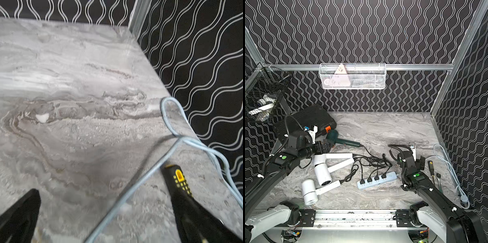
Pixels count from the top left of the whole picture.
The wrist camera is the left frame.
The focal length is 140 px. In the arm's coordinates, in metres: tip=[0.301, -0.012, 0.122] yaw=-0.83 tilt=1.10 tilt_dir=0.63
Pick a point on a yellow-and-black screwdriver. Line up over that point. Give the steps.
Yellow-and-black screwdriver: pixel (178, 178)
Where the gripper would land: (90, 209)
Error right in the image ~ 0.129 m
Error up in the image ~ 0.038 m
Image right, in the arm's axes = (cos(yaw), sin(yaw)) = (cos(-0.83), sin(-0.83)) = (0.675, -0.738)
Image up, in the arm's axes = (-sin(yaw), cos(yaw)) = (0.738, 0.675)
Move = error right * image right + error up * image up = 0.129 * (0.675, -0.738) + 0.038 * (0.738, 0.675) = (0.115, -0.070) m
Goal = tip + move = (0.301, -0.012) + (0.115, -0.070) = (0.416, -0.082) m
Length of the move = sqrt(0.115**2 + (-0.070)**2) = 0.135 m
Lined up before the move (within 0.02 m)? 0.135 >= 0.02, so no
